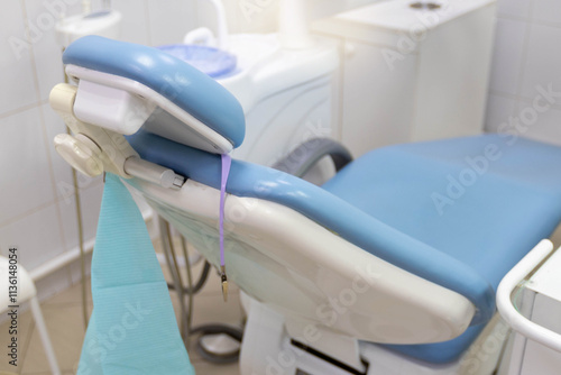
| camera depth of the chair backrest | 140 centimetres |
| estimated 3D distance, the chair backrest seen at (313, 246) to the purple strap seen at (222, 199) | 14 centimetres |
| the purple strap depth estimate | 139 centimetres |
